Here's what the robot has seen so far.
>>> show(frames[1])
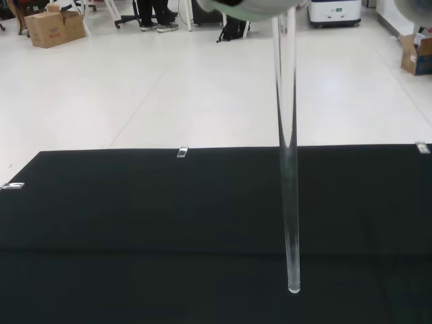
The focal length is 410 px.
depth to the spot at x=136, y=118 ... 2.90m
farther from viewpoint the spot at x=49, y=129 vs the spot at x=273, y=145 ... The spot at x=49, y=129
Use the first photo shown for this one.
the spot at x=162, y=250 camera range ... 0.64m
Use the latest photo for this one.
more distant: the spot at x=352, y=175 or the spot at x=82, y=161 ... The spot at x=82, y=161
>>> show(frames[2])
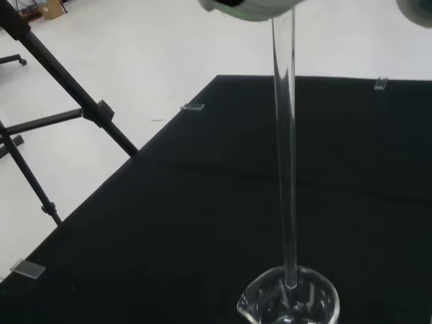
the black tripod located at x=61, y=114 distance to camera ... 0.68m
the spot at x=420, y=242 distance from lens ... 0.45m
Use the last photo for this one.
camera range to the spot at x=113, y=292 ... 0.46m
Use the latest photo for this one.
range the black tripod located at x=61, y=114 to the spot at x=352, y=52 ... 2.33m
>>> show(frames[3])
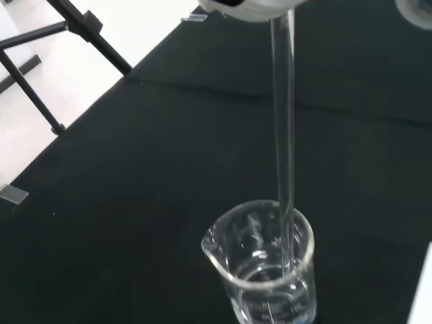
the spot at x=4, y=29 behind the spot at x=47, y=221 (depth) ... 1.76m
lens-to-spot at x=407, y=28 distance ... 0.57m
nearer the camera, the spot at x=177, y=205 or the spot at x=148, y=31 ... The spot at x=177, y=205
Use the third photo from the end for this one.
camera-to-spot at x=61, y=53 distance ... 4.57m
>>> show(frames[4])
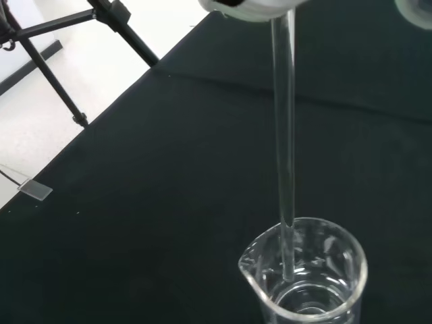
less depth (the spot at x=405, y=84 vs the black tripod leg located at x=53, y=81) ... The spot at x=405, y=84
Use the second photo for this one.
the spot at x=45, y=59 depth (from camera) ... 0.61m
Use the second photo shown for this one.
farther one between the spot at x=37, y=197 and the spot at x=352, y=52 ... The spot at x=352, y=52
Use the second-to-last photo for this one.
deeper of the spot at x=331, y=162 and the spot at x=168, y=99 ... The spot at x=168, y=99
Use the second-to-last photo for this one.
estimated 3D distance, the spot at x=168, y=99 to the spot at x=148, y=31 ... 1.85m
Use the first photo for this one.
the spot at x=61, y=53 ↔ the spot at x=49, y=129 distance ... 2.08m
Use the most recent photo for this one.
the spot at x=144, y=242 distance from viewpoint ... 0.40m
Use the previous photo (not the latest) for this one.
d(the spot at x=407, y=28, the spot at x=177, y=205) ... 0.40m
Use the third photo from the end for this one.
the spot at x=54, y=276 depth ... 0.50m
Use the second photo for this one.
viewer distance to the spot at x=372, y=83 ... 0.77m
